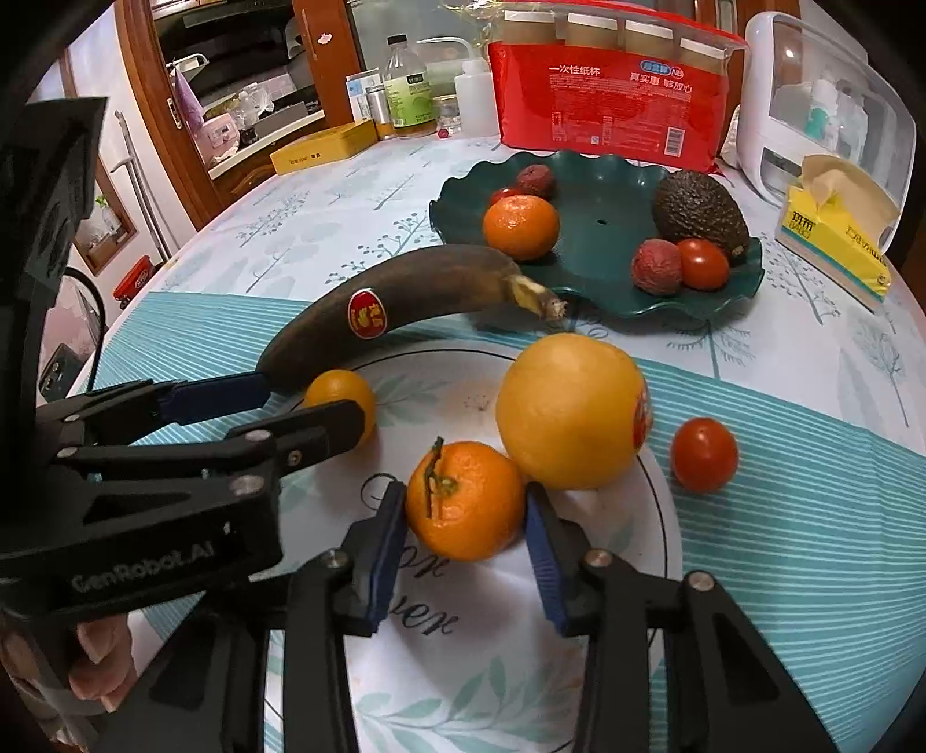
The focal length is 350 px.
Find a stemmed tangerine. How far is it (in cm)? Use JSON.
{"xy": [463, 501], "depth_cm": 10.0}
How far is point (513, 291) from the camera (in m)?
0.138
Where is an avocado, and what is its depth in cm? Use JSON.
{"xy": [698, 215], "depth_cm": 15.8}
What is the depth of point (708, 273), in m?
0.156
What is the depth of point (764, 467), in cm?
11.5
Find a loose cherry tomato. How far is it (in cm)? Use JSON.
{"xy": [705, 455], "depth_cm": 10.5}
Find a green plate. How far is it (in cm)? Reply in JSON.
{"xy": [602, 192], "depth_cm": 25.1}
